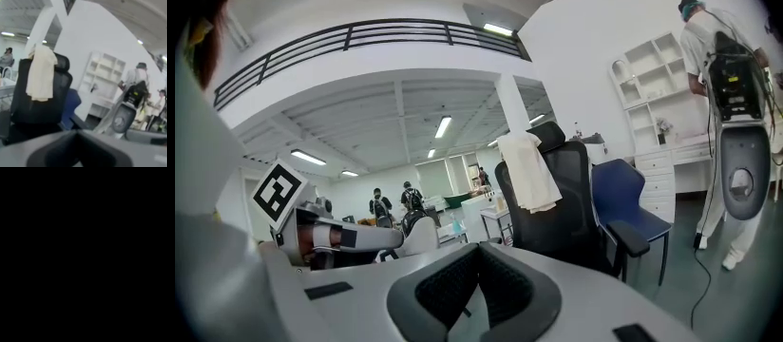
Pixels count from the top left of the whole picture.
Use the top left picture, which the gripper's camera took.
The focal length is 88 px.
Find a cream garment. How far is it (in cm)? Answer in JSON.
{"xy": [41, 72], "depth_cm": 67.5}
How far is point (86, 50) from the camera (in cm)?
244.5
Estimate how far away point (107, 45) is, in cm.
240.5
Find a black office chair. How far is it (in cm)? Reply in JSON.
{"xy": [34, 112], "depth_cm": 71.5}
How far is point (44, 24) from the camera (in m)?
1.57
